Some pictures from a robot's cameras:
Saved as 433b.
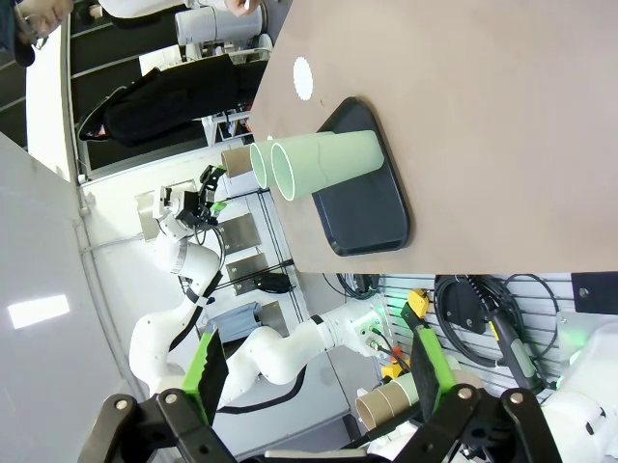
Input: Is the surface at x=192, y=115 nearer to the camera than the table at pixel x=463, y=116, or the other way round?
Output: The table at pixel x=463, y=116
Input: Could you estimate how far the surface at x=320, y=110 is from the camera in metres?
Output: About 0.68 metres
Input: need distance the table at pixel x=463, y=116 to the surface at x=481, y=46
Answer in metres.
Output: About 0.09 metres
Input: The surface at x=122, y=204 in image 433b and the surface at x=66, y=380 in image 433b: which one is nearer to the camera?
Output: The surface at x=66, y=380 in image 433b
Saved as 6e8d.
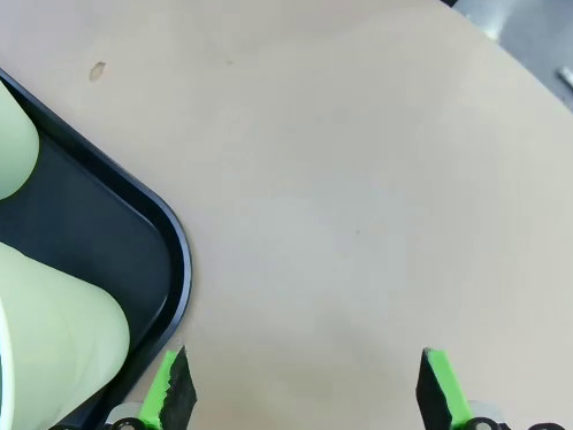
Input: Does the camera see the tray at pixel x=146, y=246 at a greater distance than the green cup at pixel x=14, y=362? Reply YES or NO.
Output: YES
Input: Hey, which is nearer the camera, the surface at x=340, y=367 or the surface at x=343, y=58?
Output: The surface at x=340, y=367
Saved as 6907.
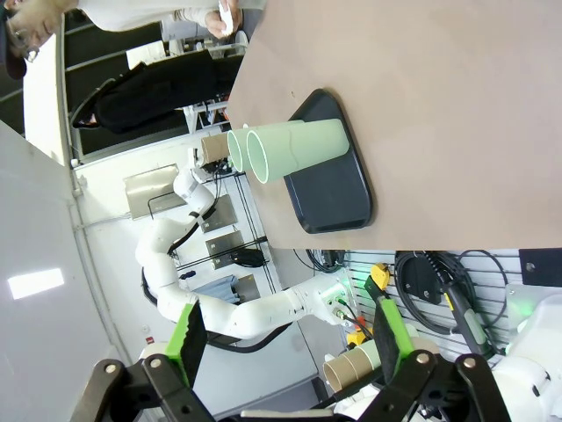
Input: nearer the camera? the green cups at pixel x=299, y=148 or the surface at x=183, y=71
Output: The green cups at pixel x=299, y=148
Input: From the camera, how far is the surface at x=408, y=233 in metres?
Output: About 0.46 metres
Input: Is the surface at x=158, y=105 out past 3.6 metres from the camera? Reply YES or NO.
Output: NO
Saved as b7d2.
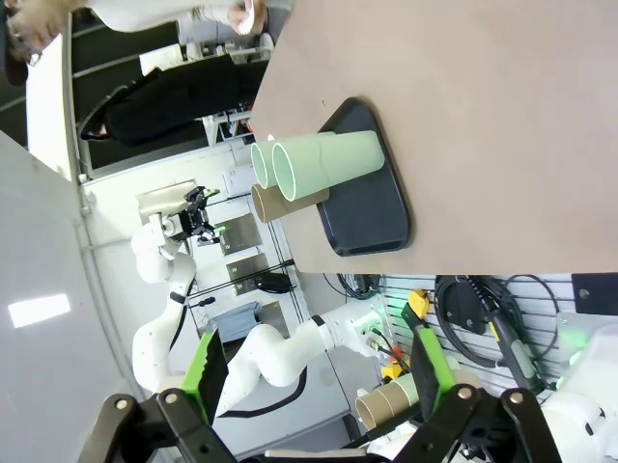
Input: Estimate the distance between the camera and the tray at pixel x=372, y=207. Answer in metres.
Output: About 0.61 metres
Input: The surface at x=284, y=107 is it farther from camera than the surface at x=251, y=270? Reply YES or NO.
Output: NO
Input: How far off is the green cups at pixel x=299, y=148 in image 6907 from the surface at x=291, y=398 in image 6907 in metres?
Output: About 4.90 metres
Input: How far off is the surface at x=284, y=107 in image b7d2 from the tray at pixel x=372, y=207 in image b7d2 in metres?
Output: About 0.41 metres
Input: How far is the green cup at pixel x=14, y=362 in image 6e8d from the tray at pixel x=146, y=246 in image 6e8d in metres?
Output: About 0.16 metres
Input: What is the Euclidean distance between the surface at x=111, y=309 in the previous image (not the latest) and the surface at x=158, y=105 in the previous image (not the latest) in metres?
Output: About 2.74 metres
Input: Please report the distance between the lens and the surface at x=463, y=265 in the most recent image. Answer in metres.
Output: About 0.44 metres
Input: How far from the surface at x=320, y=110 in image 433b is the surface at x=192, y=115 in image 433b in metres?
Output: About 1.91 metres
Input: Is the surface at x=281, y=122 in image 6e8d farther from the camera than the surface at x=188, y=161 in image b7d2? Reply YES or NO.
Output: NO
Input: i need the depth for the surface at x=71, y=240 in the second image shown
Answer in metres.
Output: About 0.24 metres
